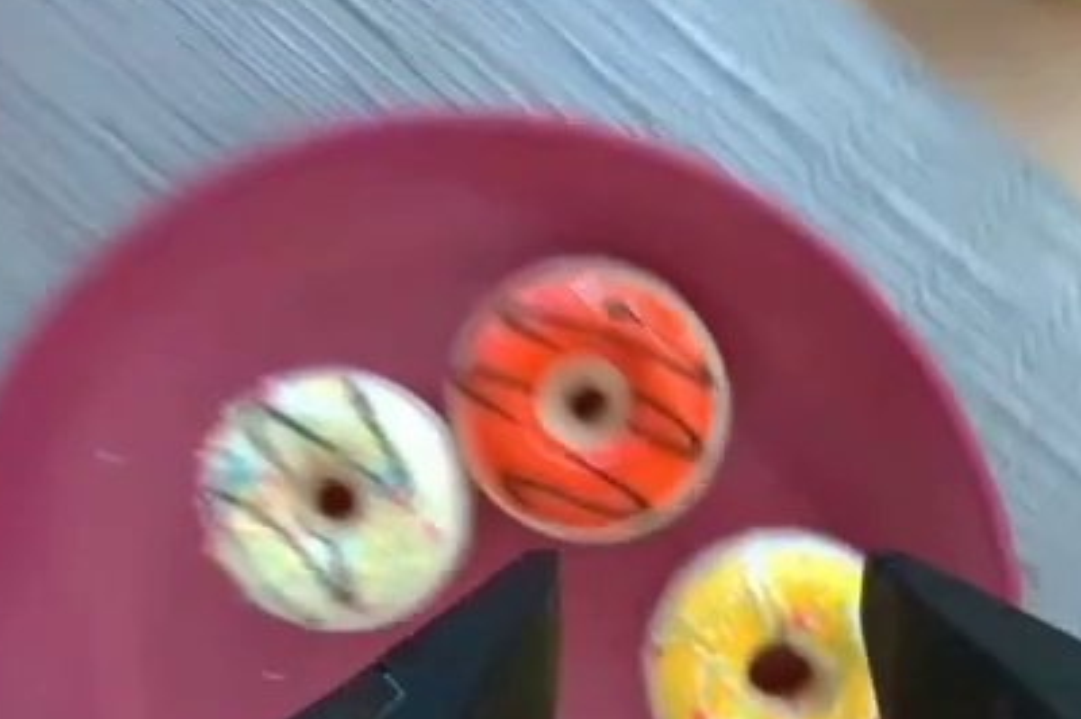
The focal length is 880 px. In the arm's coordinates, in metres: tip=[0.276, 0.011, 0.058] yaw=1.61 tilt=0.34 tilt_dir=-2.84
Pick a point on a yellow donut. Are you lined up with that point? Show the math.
Yellow donut: at (766, 666)
Where the gripper would land: (733, 544)
Error right in the picture ≈ 0.006 m
Error up in the picture ≈ -0.022 m
Picture right, in the arm's axes = (cos(yaw), sin(yaw)) = (cos(1.61), sin(1.61)) = (-0.039, 0.999)
Picture up, in the arm's axes = (-sin(yaw), cos(yaw)) = (-0.999, -0.039)
Move = error right × picture right + error up × picture up = 0.006 × (-0.039, 0.999) + (-0.022) × (-0.999, -0.039) = (0.022, 0.007) m
Goal = tip + move = (0.276, 0.011) + (0.022, 0.007) = (0.298, 0.018) m
Distance to move = √(0.022² + 0.007²) = 0.023 m
Lined up (within 0.02 m)? 0.023 ≥ 0.02, so no
